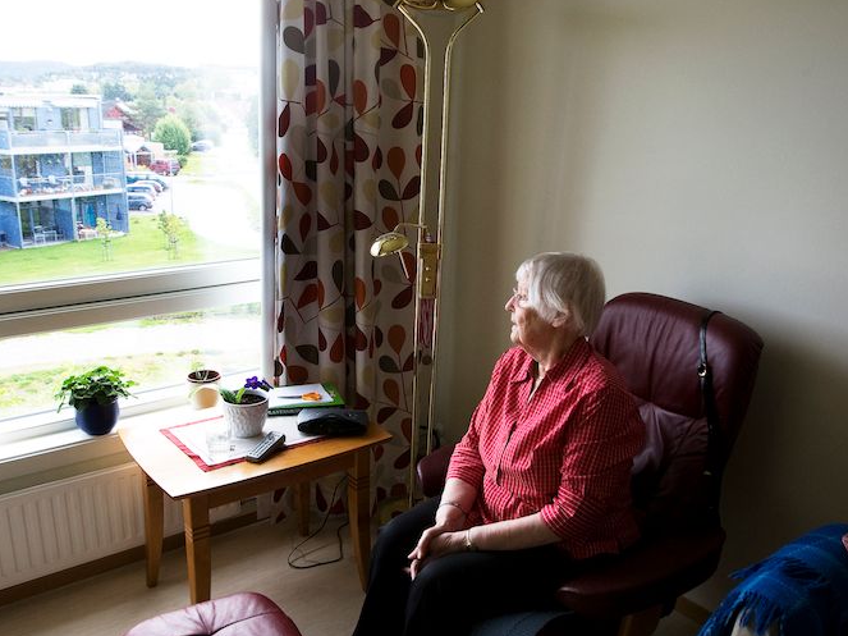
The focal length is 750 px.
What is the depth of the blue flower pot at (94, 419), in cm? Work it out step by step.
Opposite edges: (74, 416), (118, 416)
True span across the line of sight ≈ 14.0 cm
Span in pixels = 118 - 74 = 44 px
Depth = focal length × true span / span in pixels = 750 × 14.0 / 44 = 238.6 cm
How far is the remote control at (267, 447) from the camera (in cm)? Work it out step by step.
Opposite edges: (282, 433), (253, 463)
True span across the line of sight ≈ 12.1 cm
Span in pixels = √((282 - 253)² + (463 - 433)²) = 42 px
Depth = focal length × true span / span in pixels = 750 × 12.1 / 42 = 216.1 cm
